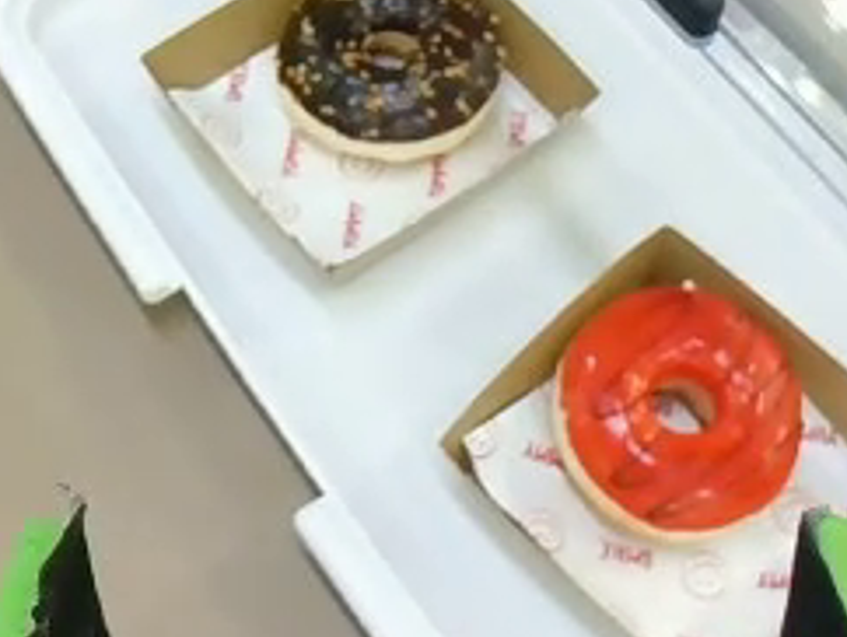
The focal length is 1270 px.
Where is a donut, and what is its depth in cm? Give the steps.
Pixel: (663, 344)
Endpoints: (679, 288), (679, 540)
Apparent size = 540 - 288 = 252 px
Real size: about 9.3 cm
Distance from the camera = focal length * real size / apparent size = 1270 * 9.3 / 252 = 46.9 cm
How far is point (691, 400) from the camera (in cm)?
46.3
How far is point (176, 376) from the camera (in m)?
0.475
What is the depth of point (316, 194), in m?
0.508
